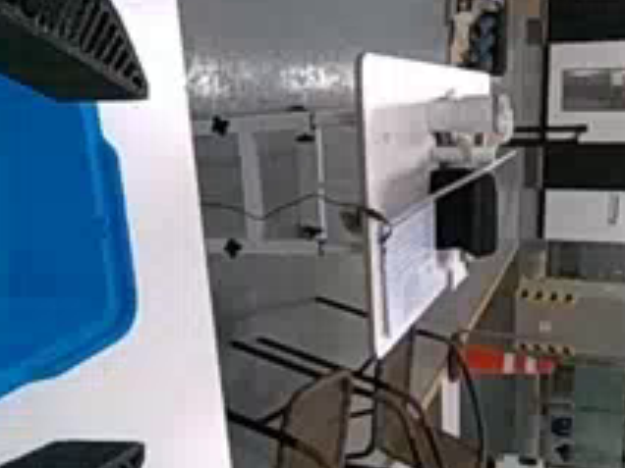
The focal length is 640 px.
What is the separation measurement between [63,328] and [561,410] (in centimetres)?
1011.3

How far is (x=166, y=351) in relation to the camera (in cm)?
58.8

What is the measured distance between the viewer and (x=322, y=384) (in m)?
1.695

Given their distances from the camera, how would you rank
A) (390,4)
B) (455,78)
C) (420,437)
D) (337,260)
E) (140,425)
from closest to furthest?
(140,425) → (455,78) → (420,437) → (337,260) → (390,4)

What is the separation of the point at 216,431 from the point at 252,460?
5.667ft

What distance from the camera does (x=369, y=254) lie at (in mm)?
1231

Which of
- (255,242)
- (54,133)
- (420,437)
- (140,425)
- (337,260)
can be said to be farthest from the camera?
(337,260)

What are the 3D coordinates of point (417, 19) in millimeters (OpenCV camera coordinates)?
(630, -1279, 3828)

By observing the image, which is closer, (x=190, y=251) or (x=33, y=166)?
(x=33, y=166)

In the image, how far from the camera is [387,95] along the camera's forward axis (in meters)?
1.286

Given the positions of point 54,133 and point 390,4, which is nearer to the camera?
point 54,133

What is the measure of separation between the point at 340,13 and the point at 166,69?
2.428 metres

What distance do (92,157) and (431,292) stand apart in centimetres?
129.8

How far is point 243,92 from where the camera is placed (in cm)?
218.2

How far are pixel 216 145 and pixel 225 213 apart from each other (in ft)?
0.693

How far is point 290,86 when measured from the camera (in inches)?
97.31

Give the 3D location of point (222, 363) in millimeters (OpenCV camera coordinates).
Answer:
(-286, 423, 2081)

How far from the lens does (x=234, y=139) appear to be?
2099mm

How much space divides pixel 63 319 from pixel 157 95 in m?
0.234

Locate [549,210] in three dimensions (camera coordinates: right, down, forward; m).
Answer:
(3.565, -0.354, 9.308)

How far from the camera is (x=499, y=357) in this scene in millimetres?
4857

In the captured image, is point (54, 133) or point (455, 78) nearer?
point (54, 133)

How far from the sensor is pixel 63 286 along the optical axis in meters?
0.426
